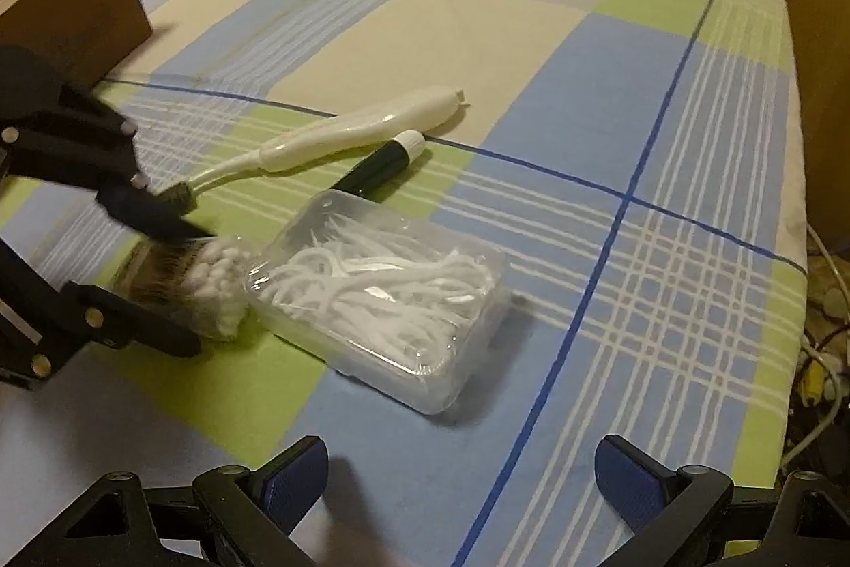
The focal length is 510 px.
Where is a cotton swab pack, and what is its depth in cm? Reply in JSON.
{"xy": [398, 301], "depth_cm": 17.6}
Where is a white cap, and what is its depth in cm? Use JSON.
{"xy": [410, 138], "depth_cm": 23.4}
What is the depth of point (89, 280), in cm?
22.2
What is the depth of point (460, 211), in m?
0.22
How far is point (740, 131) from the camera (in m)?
0.24
